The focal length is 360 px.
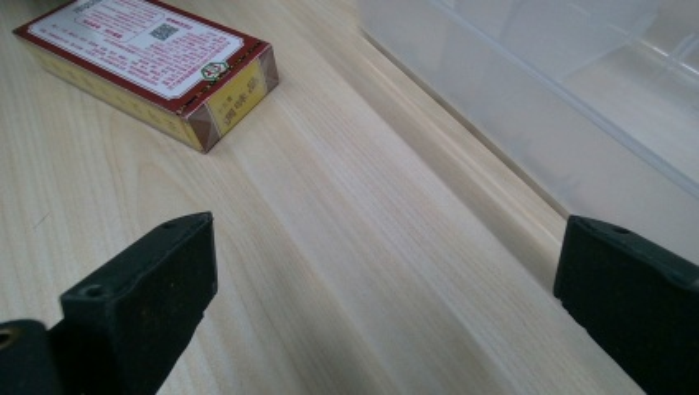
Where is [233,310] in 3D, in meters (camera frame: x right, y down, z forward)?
(-0.042, 0.041, 0.130)

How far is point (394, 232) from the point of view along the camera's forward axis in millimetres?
146

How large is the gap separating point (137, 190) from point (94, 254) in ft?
0.103

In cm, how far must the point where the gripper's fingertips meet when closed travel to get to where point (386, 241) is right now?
3.4

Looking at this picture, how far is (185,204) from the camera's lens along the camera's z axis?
15.4 cm

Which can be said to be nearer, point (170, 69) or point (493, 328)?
point (493, 328)

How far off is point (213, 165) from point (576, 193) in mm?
153

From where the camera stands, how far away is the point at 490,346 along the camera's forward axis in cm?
12.3

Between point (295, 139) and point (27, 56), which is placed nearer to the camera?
point (295, 139)

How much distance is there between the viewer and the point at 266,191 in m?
0.157

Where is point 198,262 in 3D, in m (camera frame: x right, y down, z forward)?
(-0.033, 0.014, 0.079)

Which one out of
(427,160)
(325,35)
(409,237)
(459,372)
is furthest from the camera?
(325,35)

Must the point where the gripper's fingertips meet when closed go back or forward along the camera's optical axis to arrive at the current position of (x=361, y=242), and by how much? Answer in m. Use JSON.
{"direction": "forward", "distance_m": 0.031}

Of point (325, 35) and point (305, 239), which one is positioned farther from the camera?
point (325, 35)

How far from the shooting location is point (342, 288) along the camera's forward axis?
134 millimetres

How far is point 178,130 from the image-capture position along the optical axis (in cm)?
16.2

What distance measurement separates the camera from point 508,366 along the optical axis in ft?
0.392

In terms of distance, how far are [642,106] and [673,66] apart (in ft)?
0.134

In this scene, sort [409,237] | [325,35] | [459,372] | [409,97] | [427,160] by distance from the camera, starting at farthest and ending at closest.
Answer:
[325,35] → [409,97] → [427,160] → [409,237] → [459,372]

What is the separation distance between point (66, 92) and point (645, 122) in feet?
0.992

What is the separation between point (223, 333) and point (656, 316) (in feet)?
0.394

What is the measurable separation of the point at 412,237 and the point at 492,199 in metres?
0.040

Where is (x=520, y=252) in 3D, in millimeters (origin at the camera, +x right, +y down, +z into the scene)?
(67, 22, 141)

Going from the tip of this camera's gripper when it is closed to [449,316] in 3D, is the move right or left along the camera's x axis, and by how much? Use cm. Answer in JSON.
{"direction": "right", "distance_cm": 2.7}

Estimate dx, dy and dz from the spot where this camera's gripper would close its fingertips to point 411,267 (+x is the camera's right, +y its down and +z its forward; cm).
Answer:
(1.5, 2.1, 2.6)

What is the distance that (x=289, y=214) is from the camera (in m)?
0.151

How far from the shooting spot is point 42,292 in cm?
13.4
